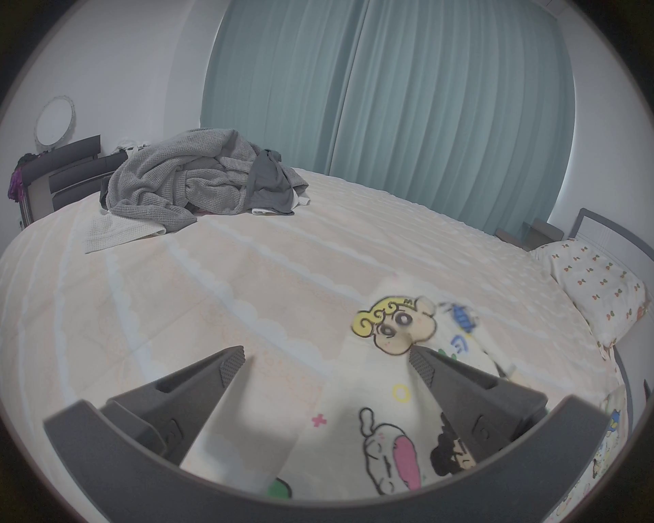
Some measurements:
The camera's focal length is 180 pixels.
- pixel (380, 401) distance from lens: 8.5 centimetres.
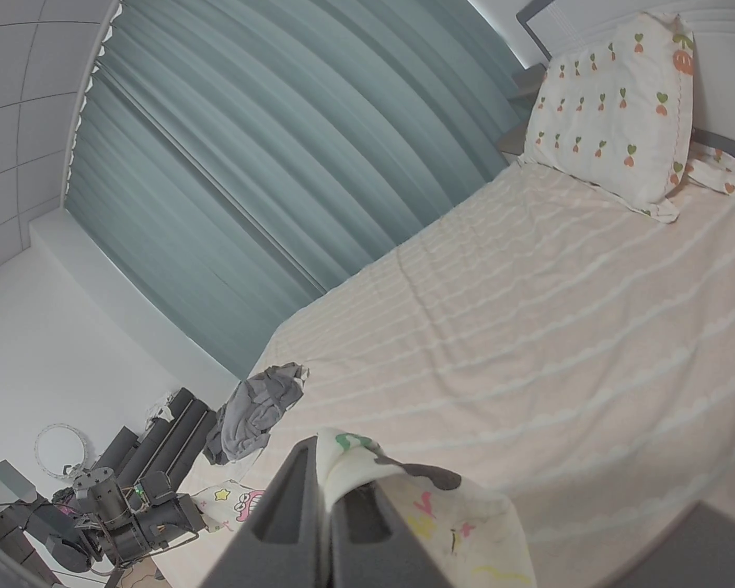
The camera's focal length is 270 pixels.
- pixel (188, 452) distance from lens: 186.3 centimetres.
